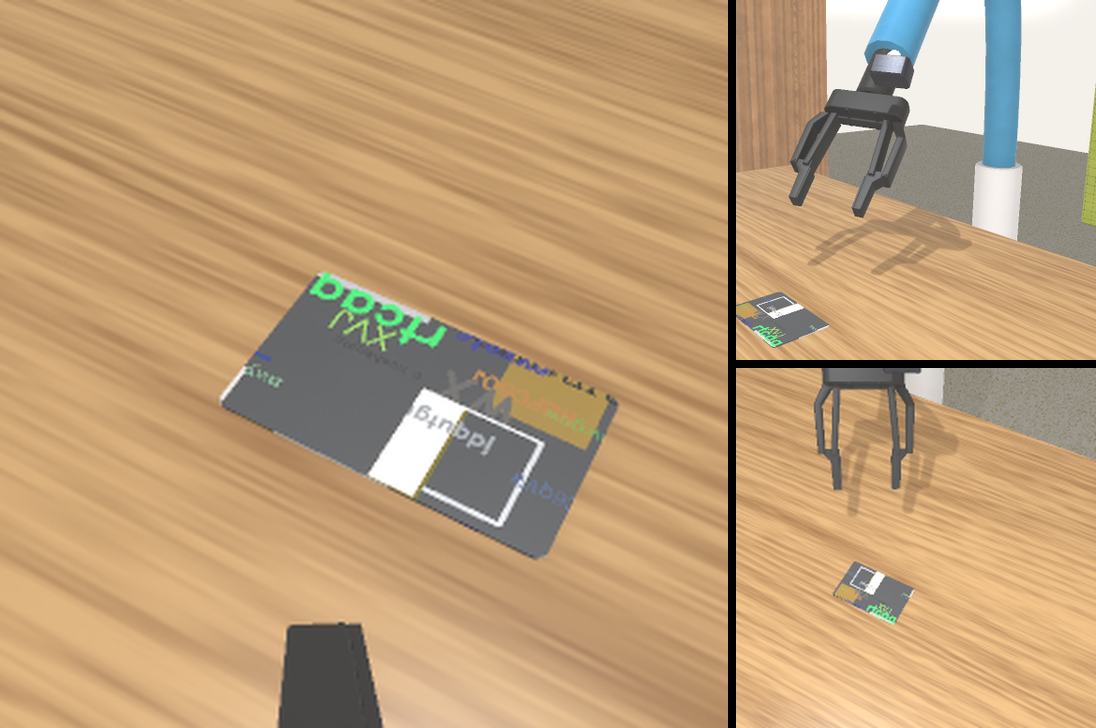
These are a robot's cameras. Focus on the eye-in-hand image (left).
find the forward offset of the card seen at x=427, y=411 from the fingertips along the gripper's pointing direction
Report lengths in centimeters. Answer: 12.1
